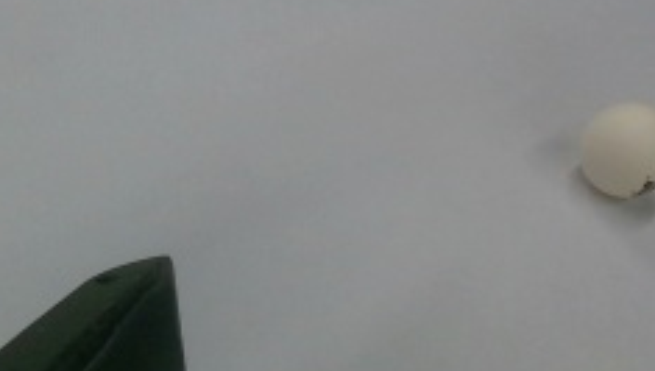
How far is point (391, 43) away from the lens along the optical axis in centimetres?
33.0

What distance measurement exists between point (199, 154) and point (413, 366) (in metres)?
0.122

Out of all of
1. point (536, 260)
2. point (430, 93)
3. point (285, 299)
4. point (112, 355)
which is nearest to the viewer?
point (112, 355)

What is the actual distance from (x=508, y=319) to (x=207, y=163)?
0.130 m

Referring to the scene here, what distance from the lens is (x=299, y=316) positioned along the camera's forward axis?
0.197m

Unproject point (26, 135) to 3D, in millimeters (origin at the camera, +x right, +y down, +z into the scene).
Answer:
(-115, -19, 246)

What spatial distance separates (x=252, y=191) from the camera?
238 millimetres

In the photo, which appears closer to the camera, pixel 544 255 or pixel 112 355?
pixel 112 355

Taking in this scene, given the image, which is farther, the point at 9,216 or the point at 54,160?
the point at 54,160

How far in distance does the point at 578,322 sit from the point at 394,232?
7.5 cm

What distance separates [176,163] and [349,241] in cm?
7.5

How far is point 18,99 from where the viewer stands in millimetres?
261

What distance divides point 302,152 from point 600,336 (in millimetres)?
138

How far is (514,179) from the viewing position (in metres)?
0.260

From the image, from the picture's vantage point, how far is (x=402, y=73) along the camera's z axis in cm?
31.1

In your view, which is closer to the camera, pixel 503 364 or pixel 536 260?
pixel 503 364

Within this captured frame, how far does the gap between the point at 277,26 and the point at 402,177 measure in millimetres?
122

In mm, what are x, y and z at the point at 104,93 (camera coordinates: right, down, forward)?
(-94, -38, 271)

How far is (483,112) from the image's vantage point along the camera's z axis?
293 millimetres

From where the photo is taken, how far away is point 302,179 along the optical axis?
0.245 metres

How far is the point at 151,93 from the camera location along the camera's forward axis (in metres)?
0.275

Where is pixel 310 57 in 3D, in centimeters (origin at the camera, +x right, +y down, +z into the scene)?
(-0.7, -6.3, 31.0)

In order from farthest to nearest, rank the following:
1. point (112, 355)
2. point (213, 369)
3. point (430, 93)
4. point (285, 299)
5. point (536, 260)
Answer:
point (430, 93), point (536, 260), point (285, 299), point (213, 369), point (112, 355)
